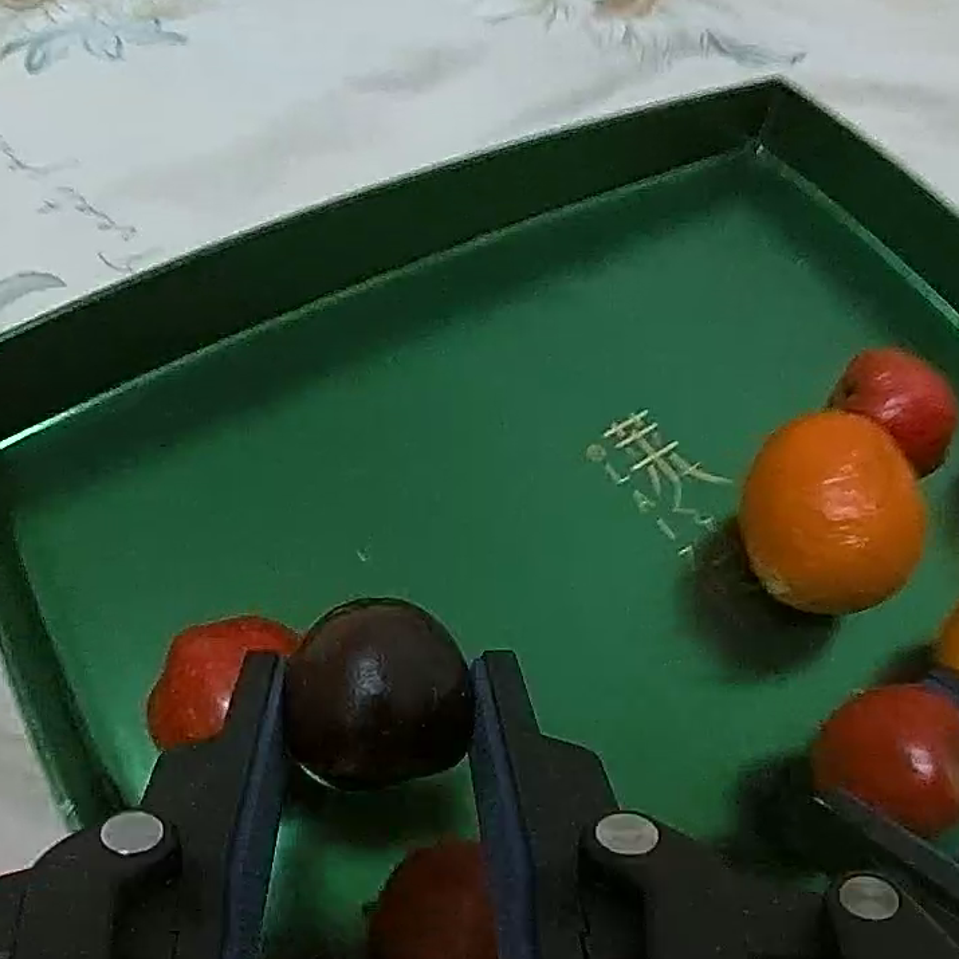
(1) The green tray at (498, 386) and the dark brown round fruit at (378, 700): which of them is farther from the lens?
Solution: green tray
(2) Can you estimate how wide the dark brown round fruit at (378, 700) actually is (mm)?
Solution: 25
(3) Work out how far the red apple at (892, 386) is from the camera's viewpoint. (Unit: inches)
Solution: 6.7
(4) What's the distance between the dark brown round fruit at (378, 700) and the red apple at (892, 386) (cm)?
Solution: 14.9
